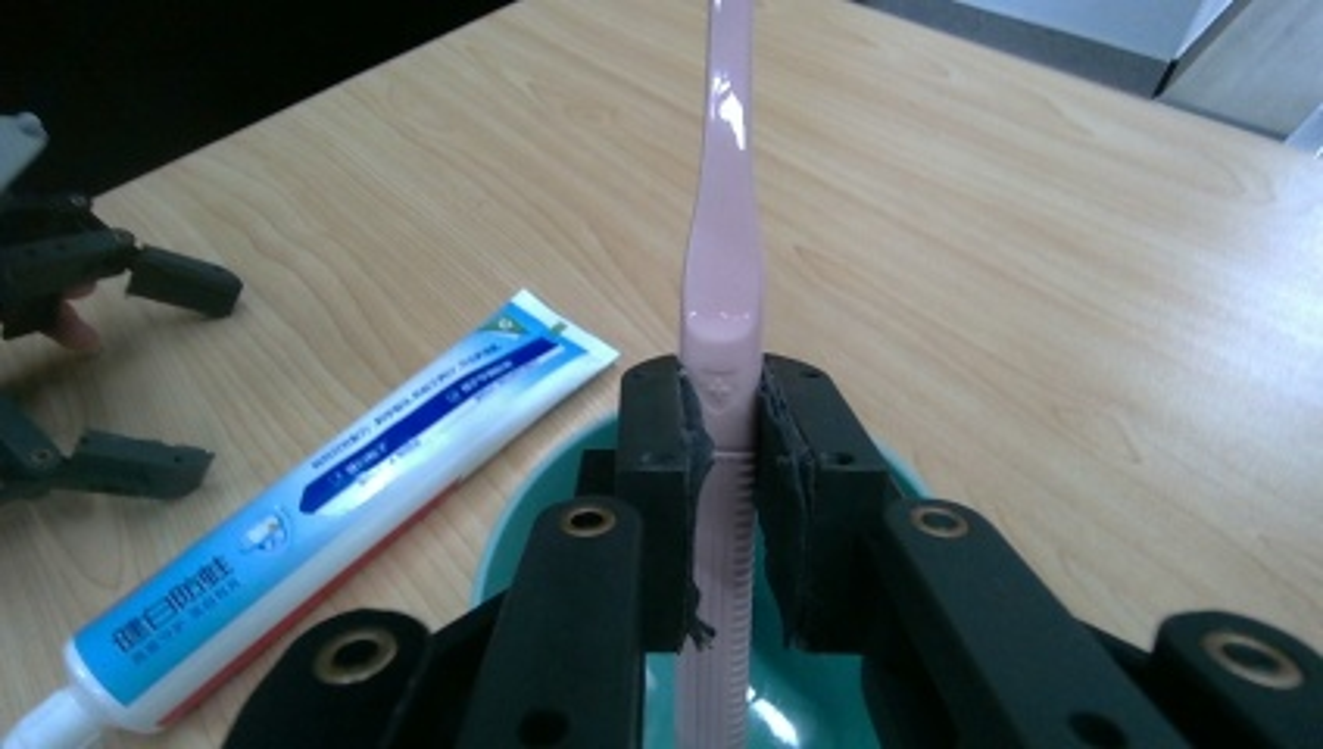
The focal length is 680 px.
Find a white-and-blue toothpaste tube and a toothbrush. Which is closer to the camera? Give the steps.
White-and-blue toothpaste tube: at (216, 603), depth ~ 19.7 cm
Toothbrush: at (722, 391), depth ~ 9.1 cm
Compare the depths: 9.1 < 19.7
Answer: toothbrush
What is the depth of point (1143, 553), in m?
0.213
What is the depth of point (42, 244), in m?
0.260
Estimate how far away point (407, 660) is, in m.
0.056
